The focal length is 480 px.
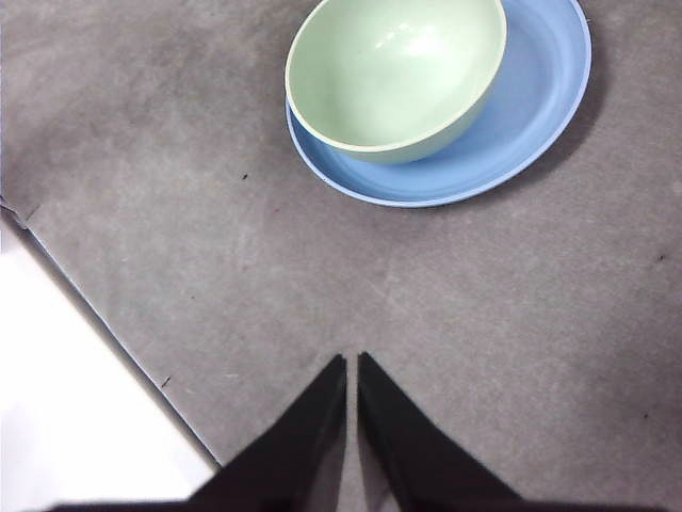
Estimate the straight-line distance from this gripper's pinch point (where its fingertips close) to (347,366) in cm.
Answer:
17.6

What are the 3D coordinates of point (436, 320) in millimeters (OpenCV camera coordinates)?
(52, 39, 286)

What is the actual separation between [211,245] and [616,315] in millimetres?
267

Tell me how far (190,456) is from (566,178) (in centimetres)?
29.0

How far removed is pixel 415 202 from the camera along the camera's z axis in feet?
0.974

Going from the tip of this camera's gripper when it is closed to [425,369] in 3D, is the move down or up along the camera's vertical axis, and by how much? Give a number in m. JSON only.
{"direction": "down", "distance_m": 0.037}

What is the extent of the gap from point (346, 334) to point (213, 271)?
114mm

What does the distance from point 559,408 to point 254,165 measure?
0.264m

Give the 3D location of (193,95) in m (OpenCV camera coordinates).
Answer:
(-0.134, -0.137, 0.415)

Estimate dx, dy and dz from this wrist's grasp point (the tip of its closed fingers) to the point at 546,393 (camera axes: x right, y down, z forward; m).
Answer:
(0.103, 0.044, 0.133)

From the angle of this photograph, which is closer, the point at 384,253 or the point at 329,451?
the point at 329,451

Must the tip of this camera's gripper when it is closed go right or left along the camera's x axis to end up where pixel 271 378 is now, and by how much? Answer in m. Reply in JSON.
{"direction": "left", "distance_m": 0.051}

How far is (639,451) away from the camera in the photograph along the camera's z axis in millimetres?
236

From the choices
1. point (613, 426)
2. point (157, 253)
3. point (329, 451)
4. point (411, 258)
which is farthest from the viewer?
point (157, 253)

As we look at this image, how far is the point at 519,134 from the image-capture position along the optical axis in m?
0.303

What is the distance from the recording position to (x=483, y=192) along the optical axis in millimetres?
306

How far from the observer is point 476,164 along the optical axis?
30.5 cm

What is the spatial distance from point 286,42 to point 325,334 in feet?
0.827

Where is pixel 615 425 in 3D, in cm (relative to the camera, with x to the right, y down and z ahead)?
(13.4, 8.6, 24.3)

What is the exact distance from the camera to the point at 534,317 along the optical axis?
0.885 ft

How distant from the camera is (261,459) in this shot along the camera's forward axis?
2.99 inches

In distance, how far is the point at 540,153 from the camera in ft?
0.932

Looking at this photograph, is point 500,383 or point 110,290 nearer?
point 500,383

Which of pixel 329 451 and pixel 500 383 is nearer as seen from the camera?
pixel 329 451

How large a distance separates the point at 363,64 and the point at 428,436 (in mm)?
318

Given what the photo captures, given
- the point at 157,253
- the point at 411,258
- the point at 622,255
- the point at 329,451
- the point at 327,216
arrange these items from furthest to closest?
1. the point at 157,253
2. the point at 327,216
3. the point at 411,258
4. the point at 622,255
5. the point at 329,451

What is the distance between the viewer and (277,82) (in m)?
0.392
